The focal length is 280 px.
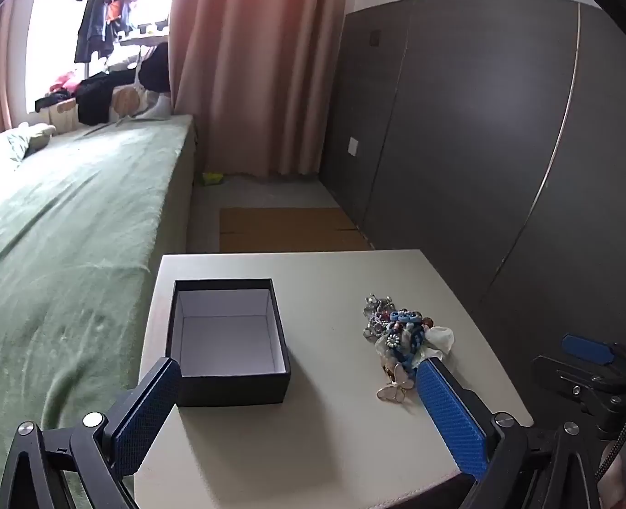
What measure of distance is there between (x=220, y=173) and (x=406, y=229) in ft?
3.782

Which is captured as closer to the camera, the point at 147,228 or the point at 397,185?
the point at 147,228

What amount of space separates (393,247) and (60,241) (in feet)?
3.581

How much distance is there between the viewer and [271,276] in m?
0.377

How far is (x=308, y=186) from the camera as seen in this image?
175.0 centimetres

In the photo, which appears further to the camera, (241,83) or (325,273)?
(241,83)

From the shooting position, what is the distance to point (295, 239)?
1.245m

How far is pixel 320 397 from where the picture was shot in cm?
24.7

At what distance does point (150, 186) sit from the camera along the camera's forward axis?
0.564m

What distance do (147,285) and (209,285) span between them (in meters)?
0.138

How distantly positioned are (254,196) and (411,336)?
1.380 metres

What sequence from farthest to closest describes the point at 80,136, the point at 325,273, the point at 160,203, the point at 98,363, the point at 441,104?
the point at 80,136, the point at 441,104, the point at 160,203, the point at 325,273, the point at 98,363

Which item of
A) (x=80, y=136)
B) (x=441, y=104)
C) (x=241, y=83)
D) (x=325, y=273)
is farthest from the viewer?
(x=241, y=83)

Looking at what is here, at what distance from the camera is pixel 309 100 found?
1464 millimetres

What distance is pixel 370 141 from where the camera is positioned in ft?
4.020

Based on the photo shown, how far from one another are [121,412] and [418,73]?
3.817ft

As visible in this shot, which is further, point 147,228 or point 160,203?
point 160,203

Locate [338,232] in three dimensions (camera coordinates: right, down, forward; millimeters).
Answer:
(120, -104, 1347)

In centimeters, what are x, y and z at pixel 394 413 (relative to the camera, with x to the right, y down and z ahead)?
(8.4, 15.6, 24.1)

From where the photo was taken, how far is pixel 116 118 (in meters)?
1.202

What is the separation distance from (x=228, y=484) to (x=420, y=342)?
23.6cm

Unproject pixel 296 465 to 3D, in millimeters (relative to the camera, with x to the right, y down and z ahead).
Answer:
(-11, 174, 186)

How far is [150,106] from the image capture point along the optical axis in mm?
1221
